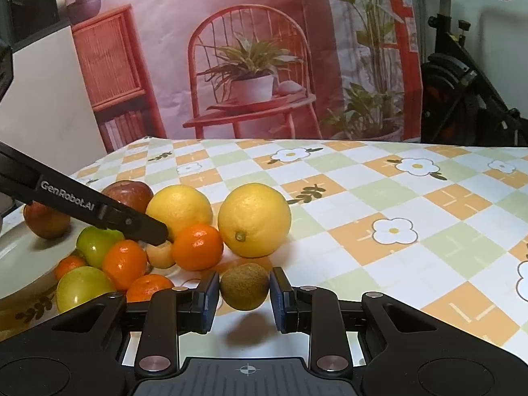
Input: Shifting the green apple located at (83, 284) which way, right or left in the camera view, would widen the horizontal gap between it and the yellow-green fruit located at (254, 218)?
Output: Left
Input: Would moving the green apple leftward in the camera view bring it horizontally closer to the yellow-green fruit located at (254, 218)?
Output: No
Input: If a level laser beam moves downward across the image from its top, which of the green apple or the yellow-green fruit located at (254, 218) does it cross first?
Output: The yellow-green fruit
